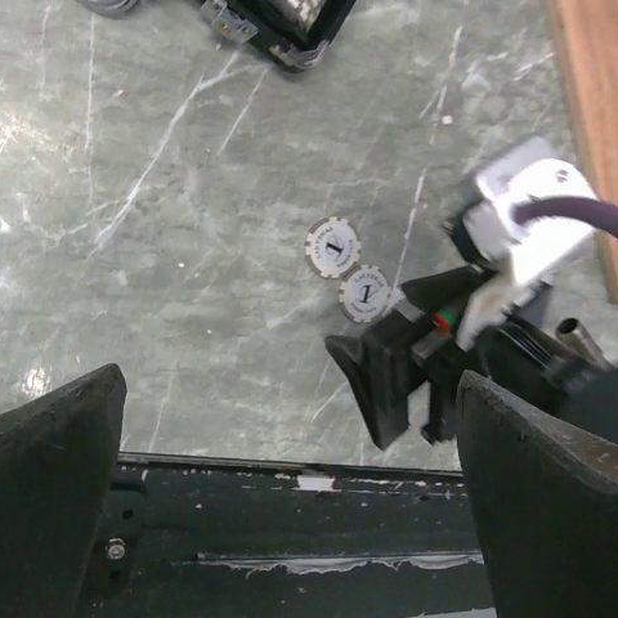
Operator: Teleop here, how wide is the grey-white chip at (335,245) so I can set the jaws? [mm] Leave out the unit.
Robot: 37
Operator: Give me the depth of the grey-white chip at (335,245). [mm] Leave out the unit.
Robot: 365
